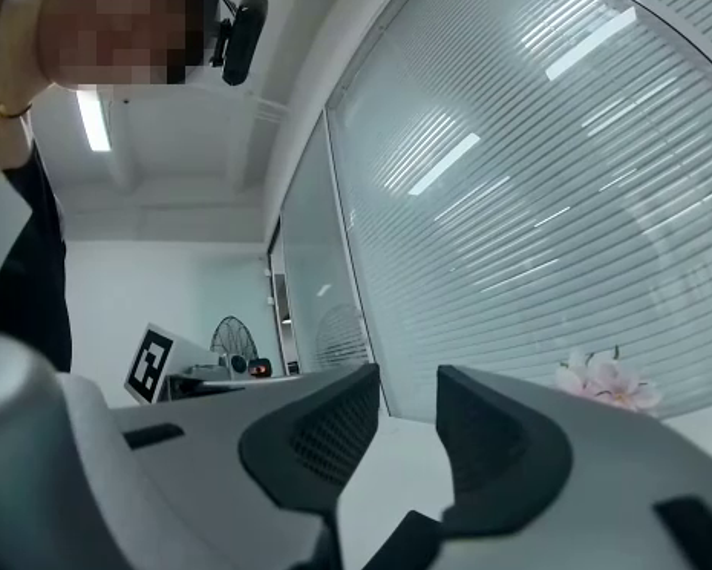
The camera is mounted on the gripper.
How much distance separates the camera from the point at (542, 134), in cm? ~27.8 cm
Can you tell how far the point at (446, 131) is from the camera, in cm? ~47.2 cm
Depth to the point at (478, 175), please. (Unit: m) ~0.416 m
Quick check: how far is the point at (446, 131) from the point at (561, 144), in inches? ~11.6 in
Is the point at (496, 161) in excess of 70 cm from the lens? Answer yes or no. no
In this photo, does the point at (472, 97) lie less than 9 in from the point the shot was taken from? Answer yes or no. no
